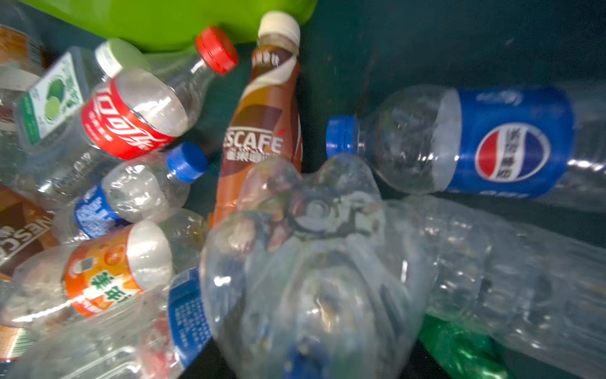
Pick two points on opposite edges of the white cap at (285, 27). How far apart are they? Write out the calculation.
Actual size ≈ 3.0 cm
Opposite edges: (260, 21), (300, 31)
Size in pixels = sqrt((300 - 260)^2 + (31 - 21)^2) = 41 px
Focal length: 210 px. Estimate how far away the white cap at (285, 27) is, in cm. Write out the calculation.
Distance from the camera = focal length * actual size / size in pixels = 210 * 3.0 / 41 = 15.4 cm
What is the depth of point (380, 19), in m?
0.17
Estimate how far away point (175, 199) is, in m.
0.20
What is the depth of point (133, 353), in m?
0.11
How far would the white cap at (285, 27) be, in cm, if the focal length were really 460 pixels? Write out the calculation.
Distance from the camera = focal length * actual size / size in pixels = 460 * 3.0 / 41 = 33.7 cm
